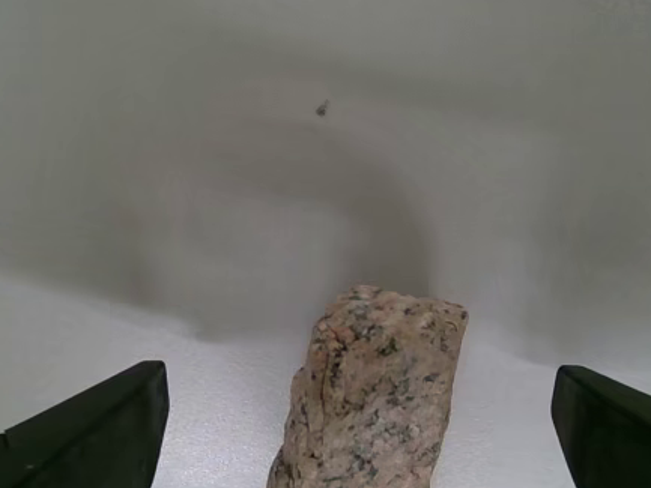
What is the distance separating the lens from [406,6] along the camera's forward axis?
109 millimetres

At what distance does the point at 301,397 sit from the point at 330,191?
43mm

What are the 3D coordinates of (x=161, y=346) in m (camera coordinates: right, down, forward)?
(-0.034, 0.021, 0.121)

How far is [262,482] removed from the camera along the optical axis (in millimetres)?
124

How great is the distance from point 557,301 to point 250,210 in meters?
0.063

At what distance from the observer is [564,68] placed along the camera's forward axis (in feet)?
0.359

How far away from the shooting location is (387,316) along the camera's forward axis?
8.5 cm

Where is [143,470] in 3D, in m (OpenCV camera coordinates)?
(-0.029, 0.037, 0.092)

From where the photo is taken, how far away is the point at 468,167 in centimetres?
11.3

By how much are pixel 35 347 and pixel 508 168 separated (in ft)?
0.339

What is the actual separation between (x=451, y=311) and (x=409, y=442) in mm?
21

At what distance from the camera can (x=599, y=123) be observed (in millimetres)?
111

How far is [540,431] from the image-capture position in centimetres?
12.0

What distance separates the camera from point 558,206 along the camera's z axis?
0.371 feet

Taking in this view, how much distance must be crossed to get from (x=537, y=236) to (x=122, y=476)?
85mm

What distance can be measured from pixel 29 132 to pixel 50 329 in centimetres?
4.0

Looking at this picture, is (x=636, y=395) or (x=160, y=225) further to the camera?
(x=160, y=225)

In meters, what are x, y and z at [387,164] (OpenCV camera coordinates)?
(0.012, -0.015, 0.113)

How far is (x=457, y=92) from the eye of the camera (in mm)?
111
